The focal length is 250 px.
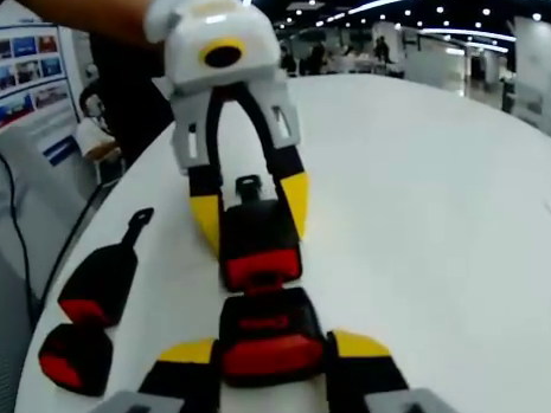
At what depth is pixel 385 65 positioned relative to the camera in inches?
174.76

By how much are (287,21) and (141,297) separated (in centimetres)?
624.9

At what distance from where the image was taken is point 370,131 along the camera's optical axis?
39.7cm

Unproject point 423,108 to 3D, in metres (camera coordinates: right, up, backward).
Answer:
(0.402, 0.274, -0.558)

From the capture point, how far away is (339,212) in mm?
217

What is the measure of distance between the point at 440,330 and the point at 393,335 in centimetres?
3.1

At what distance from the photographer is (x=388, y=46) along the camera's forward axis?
4.391 m

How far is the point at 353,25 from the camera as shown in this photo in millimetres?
4411

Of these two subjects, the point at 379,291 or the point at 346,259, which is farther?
the point at 346,259

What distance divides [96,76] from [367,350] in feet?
8.358

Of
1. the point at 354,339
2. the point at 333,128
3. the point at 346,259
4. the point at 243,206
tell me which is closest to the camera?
the point at 354,339

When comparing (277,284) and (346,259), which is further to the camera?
(346,259)

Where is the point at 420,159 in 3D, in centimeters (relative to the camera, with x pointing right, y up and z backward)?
(19.5, 6.7, -29.5)

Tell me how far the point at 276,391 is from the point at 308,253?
10.1cm

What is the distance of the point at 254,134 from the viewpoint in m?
0.450

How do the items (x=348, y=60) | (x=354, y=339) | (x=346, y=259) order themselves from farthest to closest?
(x=348, y=60), (x=346, y=259), (x=354, y=339)

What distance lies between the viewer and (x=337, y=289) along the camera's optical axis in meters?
0.149

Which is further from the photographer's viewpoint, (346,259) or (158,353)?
(346,259)

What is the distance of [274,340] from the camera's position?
96 millimetres

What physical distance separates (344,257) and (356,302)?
0.129 ft

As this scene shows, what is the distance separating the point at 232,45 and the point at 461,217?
230mm

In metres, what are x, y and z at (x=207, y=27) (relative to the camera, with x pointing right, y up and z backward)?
(-0.032, 0.092, -0.100)

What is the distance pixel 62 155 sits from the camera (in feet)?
4.541
